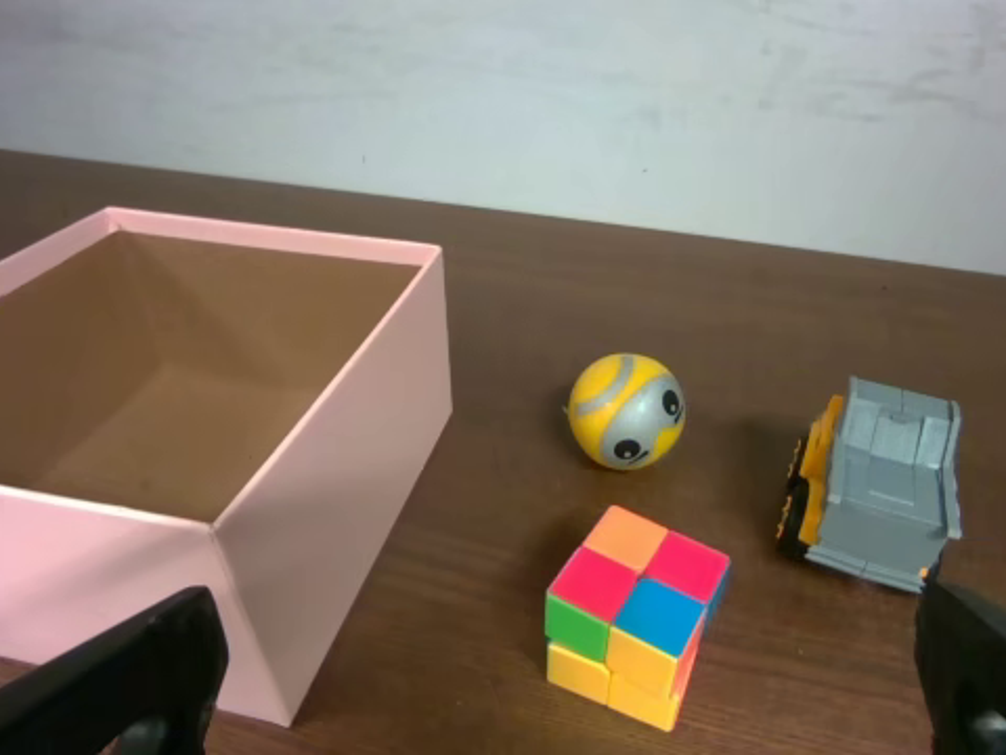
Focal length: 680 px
The depth of the grey-yellow toy truck at 877,483 is 26.5 centimetres.
In reality, the yellow-grey ball at 625,410 is 5.8 centimetres wide.
Of the yellow-grey ball at 625,410 and the multicoloured cube at 640,615, the one in front from the camera's view is the multicoloured cube.
